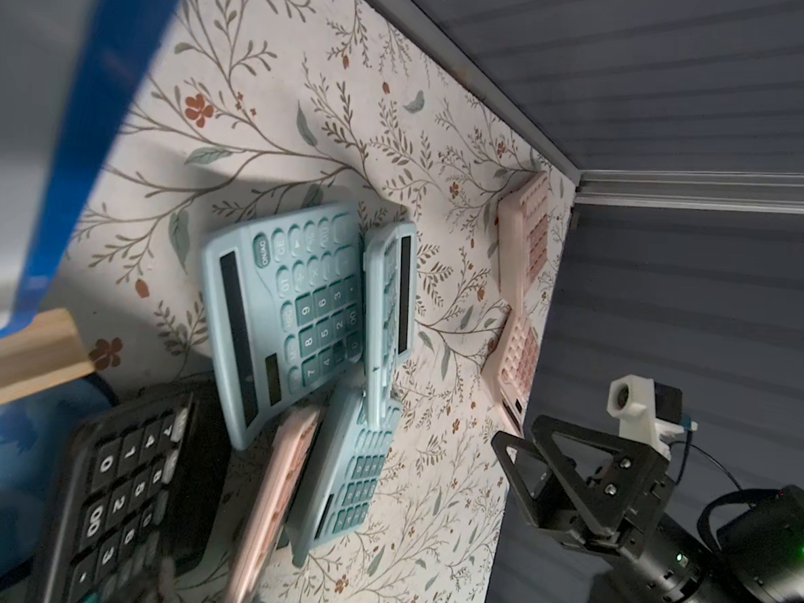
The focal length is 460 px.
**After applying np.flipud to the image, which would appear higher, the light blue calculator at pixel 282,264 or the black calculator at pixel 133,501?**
the black calculator

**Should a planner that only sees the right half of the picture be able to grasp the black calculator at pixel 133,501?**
no

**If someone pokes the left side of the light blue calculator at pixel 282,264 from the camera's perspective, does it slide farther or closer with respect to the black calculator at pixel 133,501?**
farther

